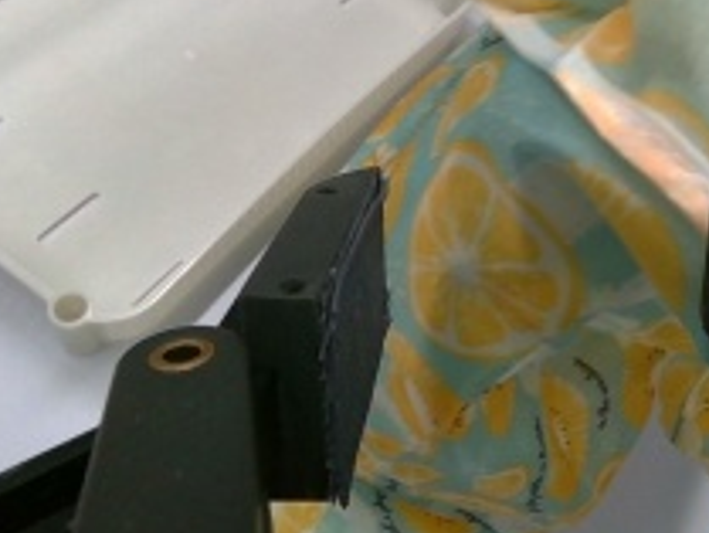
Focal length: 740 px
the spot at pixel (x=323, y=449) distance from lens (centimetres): 8.2
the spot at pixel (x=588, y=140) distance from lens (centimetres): 14.4
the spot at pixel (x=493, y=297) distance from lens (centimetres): 18.2
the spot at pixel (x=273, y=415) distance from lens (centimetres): 8.1
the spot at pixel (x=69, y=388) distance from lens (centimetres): 34.9
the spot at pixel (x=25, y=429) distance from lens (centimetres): 33.9
